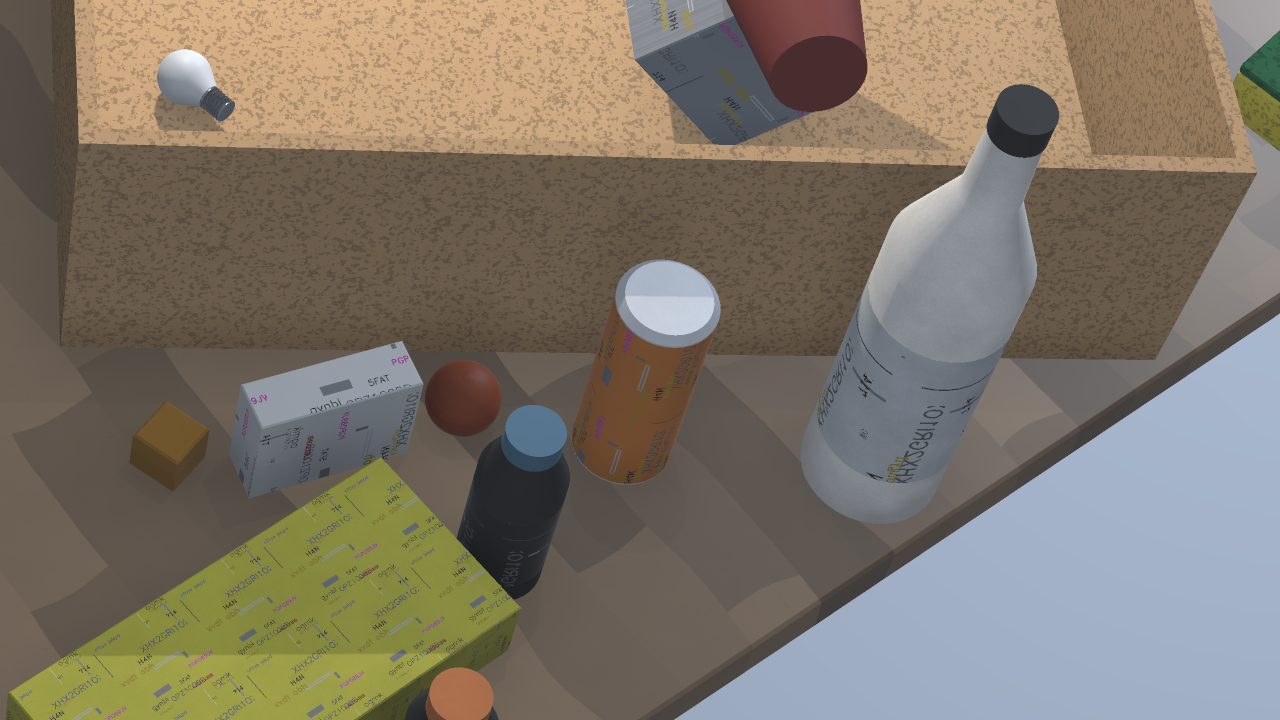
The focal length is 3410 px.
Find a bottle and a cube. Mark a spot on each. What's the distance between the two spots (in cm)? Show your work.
Bottle: at (517, 499), depth ≈ 165.1 cm
Cube: at (169, 446), depth ≈ 170.6 cm
Gap in the image plane ≈ 17.8 cm
Depth gap = 170.6 - 165.1 = 5.5 cm
Distance = √(gap in the image plane² + depth gap²) = √(17.8² + 5.5²) = 18.6 cm
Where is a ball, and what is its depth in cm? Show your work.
Location: (463, 398)
Edge pixels: (425, 398), (501, 398)
Size in pixels = 501 - 425 = 76 px
Actual size ≈ 3.9 cm
Distance = focal length · actual size / size in pixels = 3410 · 3.9 / 76 = 175.0 cm
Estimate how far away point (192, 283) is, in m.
1.73
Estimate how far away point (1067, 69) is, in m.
2.00
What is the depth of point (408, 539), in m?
1.68
